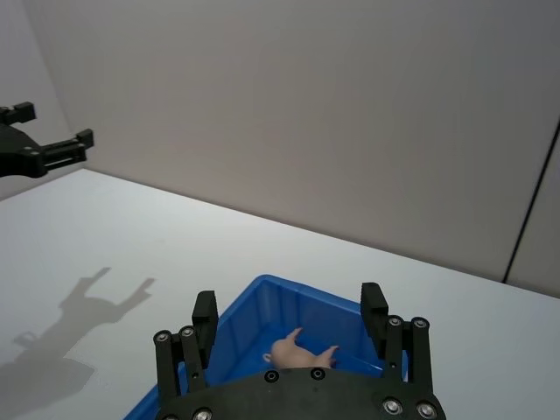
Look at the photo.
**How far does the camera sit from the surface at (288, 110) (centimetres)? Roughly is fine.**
About 51 centimeters.

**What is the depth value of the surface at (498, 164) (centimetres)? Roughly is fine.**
40 centimeters, roughly.

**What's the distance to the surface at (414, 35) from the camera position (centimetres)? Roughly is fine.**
Approximately 38 centimeters.

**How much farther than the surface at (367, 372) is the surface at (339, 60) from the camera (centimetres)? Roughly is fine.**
The surface at (339, 60) is farther by 8 centimeters.

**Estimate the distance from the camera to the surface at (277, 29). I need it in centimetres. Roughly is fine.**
It's roughly 46 centimeters from the lens.

